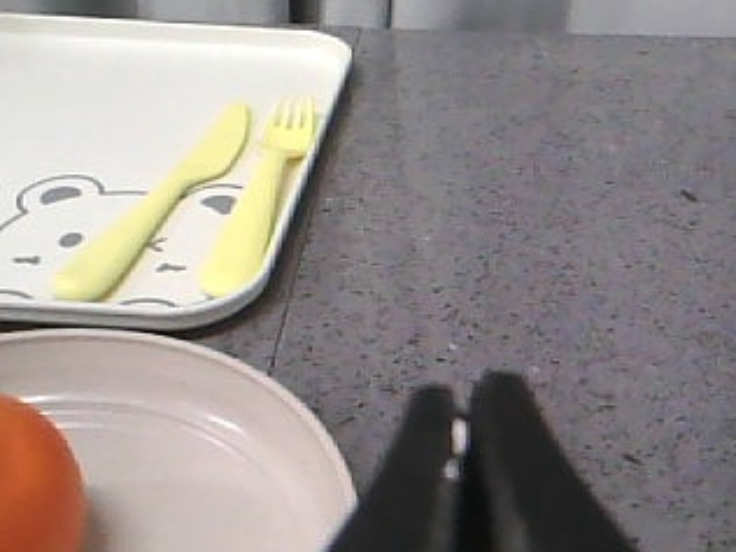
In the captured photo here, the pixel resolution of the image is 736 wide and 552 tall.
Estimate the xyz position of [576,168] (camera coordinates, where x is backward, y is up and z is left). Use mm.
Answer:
(-531, 50, -98)

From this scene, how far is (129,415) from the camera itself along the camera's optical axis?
1.266ft

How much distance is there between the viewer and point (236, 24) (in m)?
0.677

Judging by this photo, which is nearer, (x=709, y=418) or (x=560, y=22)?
(x=709, y=418)

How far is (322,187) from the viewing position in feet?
1.705

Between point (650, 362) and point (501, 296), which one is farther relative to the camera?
point (501, 296)

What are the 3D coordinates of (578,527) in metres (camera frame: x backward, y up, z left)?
(-0.085, -0.018, -0.015)

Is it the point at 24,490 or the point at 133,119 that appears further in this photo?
the point at 133,119

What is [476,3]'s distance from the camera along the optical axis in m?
0.683

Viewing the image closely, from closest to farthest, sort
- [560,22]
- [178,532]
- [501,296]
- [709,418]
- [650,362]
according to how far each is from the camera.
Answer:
[178,532] → [709,418] → [650,362] → [501,296] → [560,22]

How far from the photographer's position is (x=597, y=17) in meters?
0.702

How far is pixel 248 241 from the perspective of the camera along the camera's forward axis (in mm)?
463

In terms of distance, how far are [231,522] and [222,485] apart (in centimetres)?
1.5

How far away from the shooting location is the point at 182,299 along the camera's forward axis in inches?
17.57

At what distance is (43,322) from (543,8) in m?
0.396

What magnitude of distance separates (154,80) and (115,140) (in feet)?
0.218

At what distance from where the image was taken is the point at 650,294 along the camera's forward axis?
44.8 cm

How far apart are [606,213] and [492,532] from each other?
42.5 cm

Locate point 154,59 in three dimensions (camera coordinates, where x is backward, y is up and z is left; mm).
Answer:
(-629, 118, 116)

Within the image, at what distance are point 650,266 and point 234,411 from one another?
0.186 metres

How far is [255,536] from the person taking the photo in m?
0.347

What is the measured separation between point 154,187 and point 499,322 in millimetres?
171

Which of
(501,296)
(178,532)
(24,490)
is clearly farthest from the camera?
(501,296)
